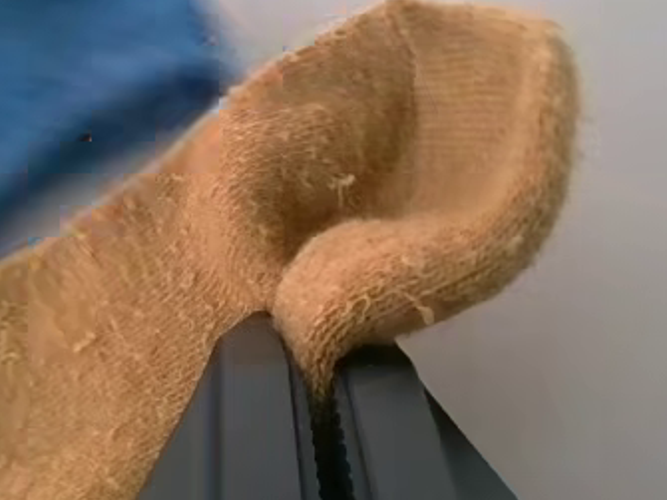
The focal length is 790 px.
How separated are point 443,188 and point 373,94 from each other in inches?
0.70

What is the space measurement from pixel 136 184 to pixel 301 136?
0.087ft

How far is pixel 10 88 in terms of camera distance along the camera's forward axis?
136 mm

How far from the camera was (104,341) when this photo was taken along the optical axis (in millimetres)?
101

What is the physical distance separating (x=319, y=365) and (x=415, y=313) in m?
0.011

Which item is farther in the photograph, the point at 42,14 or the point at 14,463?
the point at 42,14

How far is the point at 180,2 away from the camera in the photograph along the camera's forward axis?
5.96 inches

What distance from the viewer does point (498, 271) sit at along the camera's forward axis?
79 mm

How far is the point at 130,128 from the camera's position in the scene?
5.41 inches

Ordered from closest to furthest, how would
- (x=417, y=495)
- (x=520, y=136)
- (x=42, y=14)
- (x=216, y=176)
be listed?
(x=417, y=495) < (x=520, y=136) < (x=216, y=176) < (x=42, y=14)

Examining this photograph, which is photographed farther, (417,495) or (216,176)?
(216,176)

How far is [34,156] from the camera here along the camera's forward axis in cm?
12.9

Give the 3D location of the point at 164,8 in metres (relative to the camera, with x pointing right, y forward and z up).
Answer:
(-0.033, 0.150, 0.047)

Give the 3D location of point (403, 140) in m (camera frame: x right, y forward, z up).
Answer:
(0.009, 0.107, 0.015)

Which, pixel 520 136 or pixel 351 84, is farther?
pixel 351 84

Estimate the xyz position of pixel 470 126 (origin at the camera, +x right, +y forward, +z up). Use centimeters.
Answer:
(1.6, 9.7, 1.5)

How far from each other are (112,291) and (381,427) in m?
0.050

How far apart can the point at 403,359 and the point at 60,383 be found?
0.047m

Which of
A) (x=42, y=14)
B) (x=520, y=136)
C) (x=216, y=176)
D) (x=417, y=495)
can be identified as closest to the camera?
(x=417, y=495)

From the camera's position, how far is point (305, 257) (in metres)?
0.088

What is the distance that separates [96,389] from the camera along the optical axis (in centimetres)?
9.8

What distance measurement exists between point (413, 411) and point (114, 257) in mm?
54

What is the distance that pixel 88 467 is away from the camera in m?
0.091
